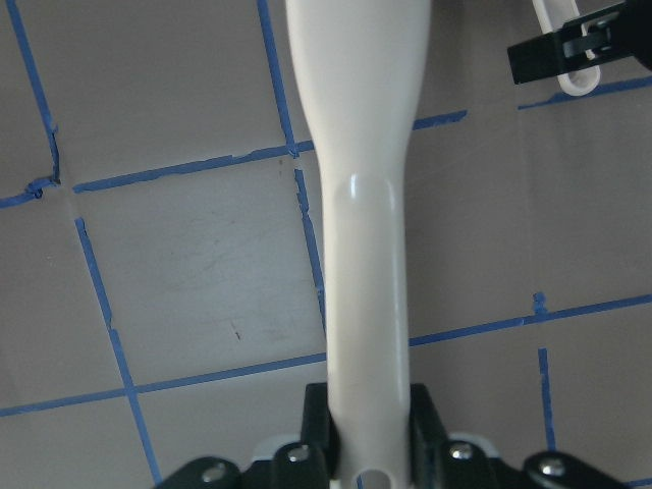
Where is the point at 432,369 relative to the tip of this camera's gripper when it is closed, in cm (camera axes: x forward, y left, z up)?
(39.0, -10.8, -8.6)

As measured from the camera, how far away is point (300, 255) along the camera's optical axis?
518 mm

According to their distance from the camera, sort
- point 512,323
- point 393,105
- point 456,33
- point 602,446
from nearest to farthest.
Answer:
point 393,105 → point 456,33 → point 512,323 → point 602,446

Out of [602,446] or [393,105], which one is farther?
[602,446]

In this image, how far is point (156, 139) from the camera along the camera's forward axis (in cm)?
48.7

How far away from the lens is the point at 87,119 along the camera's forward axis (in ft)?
1.578

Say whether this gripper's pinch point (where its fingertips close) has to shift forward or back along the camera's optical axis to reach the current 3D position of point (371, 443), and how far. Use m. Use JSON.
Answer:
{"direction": "back", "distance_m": 0.033}

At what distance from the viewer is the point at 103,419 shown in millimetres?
559

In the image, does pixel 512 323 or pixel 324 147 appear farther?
pixel 512 323

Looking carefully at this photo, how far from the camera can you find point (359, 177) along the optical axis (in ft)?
0.412

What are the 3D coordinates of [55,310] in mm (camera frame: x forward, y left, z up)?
(527, 305, -71)

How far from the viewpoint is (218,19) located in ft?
1.516

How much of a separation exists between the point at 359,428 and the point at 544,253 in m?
0.456

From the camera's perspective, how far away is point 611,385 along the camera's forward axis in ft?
1.832

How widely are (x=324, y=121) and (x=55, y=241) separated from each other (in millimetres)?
483

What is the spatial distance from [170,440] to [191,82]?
0.413m

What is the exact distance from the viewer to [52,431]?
56.2cm

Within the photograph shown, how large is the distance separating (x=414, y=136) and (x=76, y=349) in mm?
444

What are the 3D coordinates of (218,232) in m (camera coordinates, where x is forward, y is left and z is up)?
(0.510, 0.119, 0.015)

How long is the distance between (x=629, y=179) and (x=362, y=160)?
49.2 cm

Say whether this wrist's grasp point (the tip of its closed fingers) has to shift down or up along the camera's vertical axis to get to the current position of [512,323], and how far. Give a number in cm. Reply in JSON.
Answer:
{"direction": "down", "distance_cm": 3.0}

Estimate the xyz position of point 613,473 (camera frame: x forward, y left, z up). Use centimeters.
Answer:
(58.6, -35.5, -28.3)

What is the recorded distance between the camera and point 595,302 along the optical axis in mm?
534

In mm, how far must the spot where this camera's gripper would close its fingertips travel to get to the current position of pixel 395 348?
44

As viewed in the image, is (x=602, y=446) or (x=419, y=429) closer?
(x=419, y=429)

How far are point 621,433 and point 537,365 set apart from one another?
14.7 cm

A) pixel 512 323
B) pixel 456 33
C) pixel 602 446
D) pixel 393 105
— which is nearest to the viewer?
pixel 393 105
